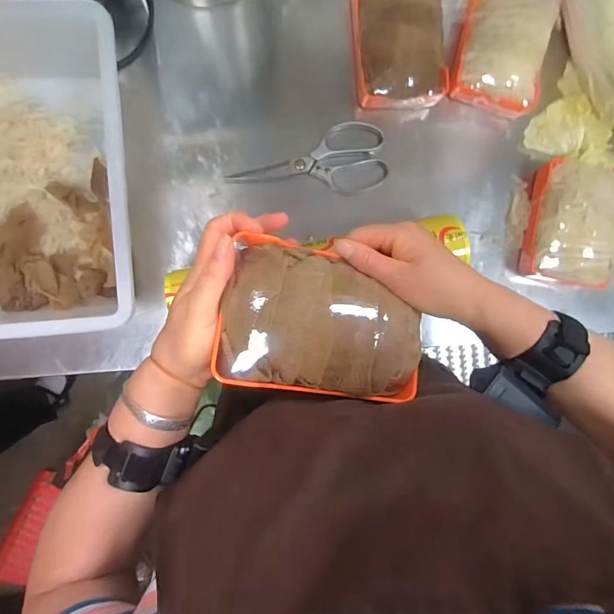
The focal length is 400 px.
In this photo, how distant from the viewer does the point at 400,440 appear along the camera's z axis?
0.258 m

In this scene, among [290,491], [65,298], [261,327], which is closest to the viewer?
[290,491]

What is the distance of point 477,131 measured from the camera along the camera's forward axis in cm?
57.1

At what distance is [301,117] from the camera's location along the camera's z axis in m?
0.735

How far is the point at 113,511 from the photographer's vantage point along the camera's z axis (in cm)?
30.5

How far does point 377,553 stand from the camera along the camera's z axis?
0.673 feet

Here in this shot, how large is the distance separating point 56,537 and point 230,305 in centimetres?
22.2

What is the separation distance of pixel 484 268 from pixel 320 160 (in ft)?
0.920

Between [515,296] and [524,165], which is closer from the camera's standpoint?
[515,296]

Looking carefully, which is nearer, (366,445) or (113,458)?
(366,445)

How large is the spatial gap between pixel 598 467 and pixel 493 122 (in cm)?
49.8

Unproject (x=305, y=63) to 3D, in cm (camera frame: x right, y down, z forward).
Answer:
(-0.3, -42.1, 68.4)

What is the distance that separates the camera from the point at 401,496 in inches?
8.96

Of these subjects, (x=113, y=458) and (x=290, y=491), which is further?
(x=113, y=458)

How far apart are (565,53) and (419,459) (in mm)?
645

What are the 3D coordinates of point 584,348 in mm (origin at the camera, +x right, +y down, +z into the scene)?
(208, 31, 297)

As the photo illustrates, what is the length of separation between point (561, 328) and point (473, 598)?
0.670 ft

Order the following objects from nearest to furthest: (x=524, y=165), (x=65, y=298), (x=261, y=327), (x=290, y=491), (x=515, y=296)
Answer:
(x=290, y=491) < (x=261, y=327) < (x=515, y=296) < (x=65, y=298) < (x=524, y=165)

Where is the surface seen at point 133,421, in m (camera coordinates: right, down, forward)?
(-0.132, 0.087, 0.301)

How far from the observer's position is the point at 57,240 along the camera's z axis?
0.487 m

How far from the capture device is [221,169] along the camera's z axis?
53.5 centimetres

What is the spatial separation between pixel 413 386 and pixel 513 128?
45.0 cm

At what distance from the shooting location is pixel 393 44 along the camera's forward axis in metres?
0.511
